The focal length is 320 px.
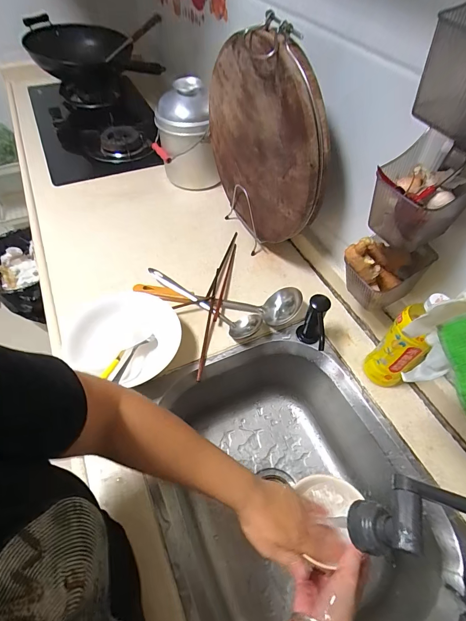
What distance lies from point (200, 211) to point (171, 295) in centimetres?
34.9

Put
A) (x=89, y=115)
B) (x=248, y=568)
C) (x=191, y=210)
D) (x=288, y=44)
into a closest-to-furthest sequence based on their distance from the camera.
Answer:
(x=288, y=44) → (x=248, y=568) → (x=191, y=210) → (x=89, y=115)

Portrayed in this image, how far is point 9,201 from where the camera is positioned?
5.807 ft

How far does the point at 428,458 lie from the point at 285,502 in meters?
0.264

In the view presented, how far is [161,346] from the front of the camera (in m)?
0.617

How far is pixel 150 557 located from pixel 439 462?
0.455 meters

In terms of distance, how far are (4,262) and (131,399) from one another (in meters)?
0.904

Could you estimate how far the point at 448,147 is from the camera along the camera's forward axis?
421 mm

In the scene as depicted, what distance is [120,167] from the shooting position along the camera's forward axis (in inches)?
40.76

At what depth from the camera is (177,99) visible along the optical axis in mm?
825

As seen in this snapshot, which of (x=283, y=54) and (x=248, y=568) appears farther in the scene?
(x=248, y=568)

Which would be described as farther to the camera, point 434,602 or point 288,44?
point 288,44

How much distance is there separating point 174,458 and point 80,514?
14.8 cm

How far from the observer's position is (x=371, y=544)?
32.7 cm

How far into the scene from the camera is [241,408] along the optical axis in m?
0.752

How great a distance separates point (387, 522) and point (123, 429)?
0.291 m

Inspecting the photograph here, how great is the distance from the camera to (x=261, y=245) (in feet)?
2.628

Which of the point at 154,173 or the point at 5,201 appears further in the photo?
the point at 5,201

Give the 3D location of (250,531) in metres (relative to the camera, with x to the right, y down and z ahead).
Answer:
(0.021, 0.271, 0.392)

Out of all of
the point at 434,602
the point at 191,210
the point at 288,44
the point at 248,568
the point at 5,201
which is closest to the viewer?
the point at 434,602

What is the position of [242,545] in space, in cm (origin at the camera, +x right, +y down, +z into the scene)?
(1.8, 44.7, 61.0)

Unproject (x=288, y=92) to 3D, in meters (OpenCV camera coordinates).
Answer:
(0.089, -0.347, 0.515)

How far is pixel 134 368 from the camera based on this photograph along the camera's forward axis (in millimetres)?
589
